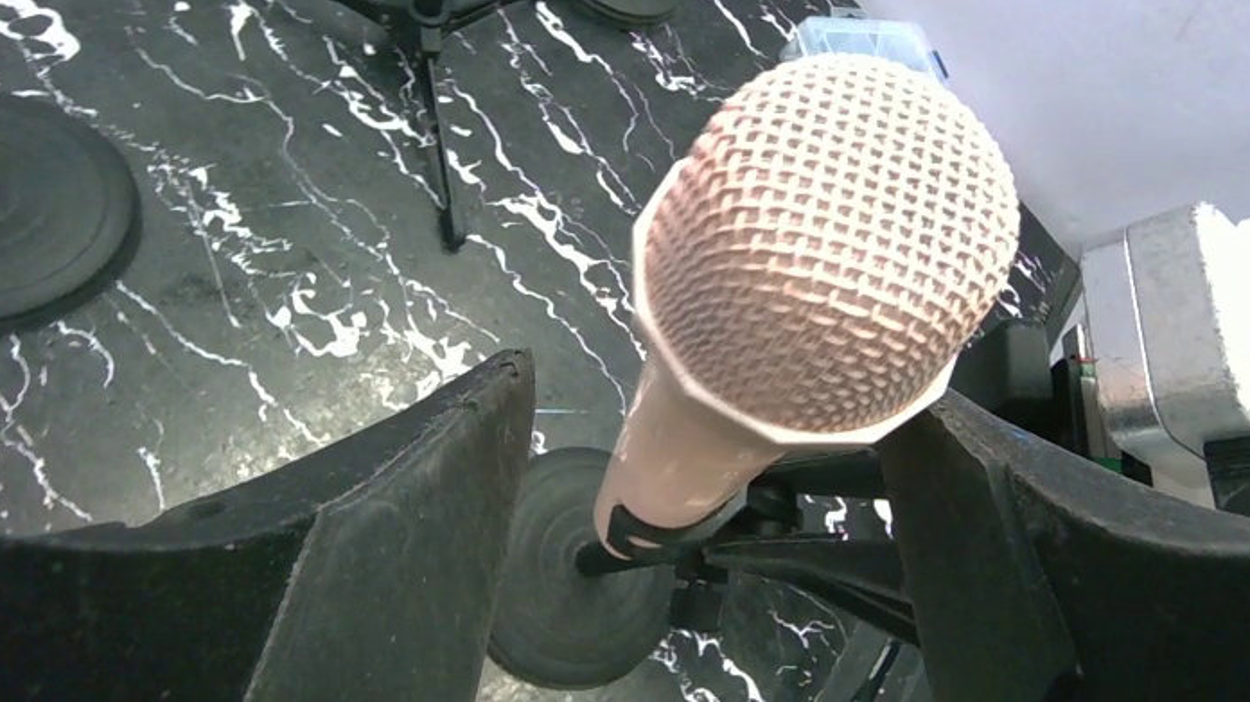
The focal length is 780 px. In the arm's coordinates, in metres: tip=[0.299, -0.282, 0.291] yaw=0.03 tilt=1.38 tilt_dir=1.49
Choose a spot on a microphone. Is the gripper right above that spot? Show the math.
Microphone: at (825, 234)
Where the gripper would land: (414, 545)
Gap right in the picture ≈ -0.024 m (measured in the arm's xy plane; from this camera angle, the point appears right of the landing spot)
Gap up in the picture ≈ -0.011 m (measured in the arm's xy plane; from this camera angle, the point appears above the landing spot)
Picture right, in the arm's axes = (cos(yaw), sin(yaw)) = (cos(0.03), sin(0.03)) = (1.000, 0.030)
Picture up, in the arm's axes = (-sin(yaw), cos(yaw)) = (-0.030, 1.000)
Move = gap right * picture right + gap up * picture up = -0.024 * (1.000, 0.030) + (-0.011) * (-0.030, 1.000) = (-0.024, -0.012) m
Target = tip + move = (0.299, -0.282) + (-0.024, -0.012) = (0.275, -0.294) m
Length of the move = sqrt((-0.024)^2 + (-0.012)^2) = 0.027 m
Lined up (within 0.02 m)? 0.027 >= 0.02, so no
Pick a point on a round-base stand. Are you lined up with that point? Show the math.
Round-base stand: at (52, 234)
Where the gripper would land: (414, 545)
Gap right in the picture ≈ -0.170 m
Gap up in the picture ≈ 0.109 m
Picture right, in the arm's axes = (cos(yaw), sin(yaw)) = (cos(0.03), sin(0.03)) = (1.000, 0.030)
Picture up, in the arm's axes = (-sin(yaw), cos(yaw)) = (-0.030, 1.000)
Move = gap right * picture right + gap up * picture up = -0.170 * (1.000, 0.030) + 0.109 * (-0.030, 1.000) = (-0.173, 0.104) m
Target = tip + move = (0.299, -0.282) + (-0.173, 0.104) = (0.126, -0.178) m
Length of the move = sqrt((-0.173)^2 + 0.104^2) = 0.202 m
Lined up (within 0.02 m)? 0.202 >= 0.02, so no
